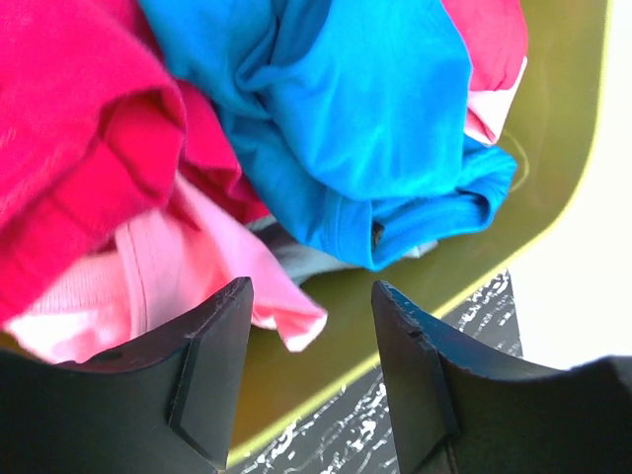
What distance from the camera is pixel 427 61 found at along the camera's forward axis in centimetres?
21.2

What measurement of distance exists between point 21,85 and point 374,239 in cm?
16.3

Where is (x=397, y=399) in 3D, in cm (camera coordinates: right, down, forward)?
(2.3, 4.6, 11.0)

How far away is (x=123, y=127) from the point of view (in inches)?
3.71

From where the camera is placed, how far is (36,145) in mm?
80

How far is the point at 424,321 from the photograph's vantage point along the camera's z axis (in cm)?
10.2

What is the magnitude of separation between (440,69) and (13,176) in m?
0.21

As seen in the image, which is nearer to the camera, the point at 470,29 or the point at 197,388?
the point at 197,388

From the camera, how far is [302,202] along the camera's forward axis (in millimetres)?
191

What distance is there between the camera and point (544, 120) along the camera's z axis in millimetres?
299

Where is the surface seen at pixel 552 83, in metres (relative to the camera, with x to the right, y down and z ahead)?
(0.178, -0.119, 0.289)

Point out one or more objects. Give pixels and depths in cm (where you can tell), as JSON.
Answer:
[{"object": "light pink t-shirt", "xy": [148, 272]}, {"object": "magenta t-shirt", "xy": [69, 128], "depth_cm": 8.1}, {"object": "bright blue t-shirt", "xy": [365, 118], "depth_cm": 17.6}]

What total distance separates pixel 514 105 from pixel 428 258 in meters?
0.15

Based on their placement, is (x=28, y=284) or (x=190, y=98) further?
(x=190, y=98)

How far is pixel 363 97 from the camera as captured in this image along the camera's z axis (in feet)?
0.58

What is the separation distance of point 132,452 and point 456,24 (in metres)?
0.27

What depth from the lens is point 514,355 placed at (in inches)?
26.46

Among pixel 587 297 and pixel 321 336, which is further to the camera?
pixel 587 297
